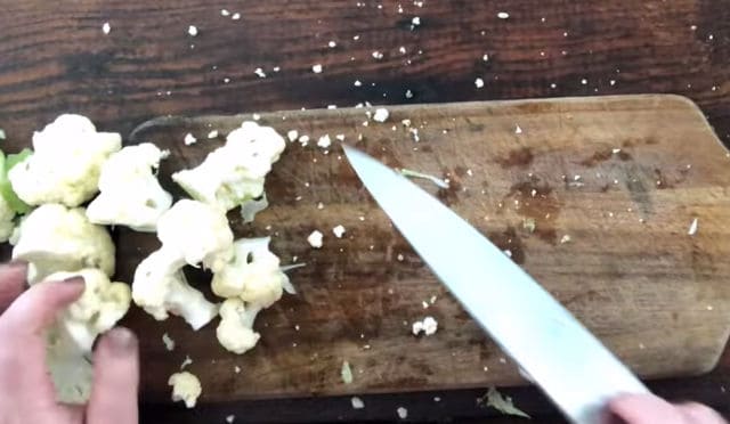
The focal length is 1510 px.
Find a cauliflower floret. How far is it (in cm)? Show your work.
Location: (82, 332)
Opposite edges: (59, 400), (103, 272)
Span in pixels = sqrt((103 - 59)^2 + (400 - 272)^2) = 135 px
True span: about 7.0 cm
Depth = focal length * true span / span in pixels = 1510 * 7.0 / 135 = 78.3 cm
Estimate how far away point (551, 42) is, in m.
0.846
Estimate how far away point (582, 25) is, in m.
0.847
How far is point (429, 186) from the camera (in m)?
0.811
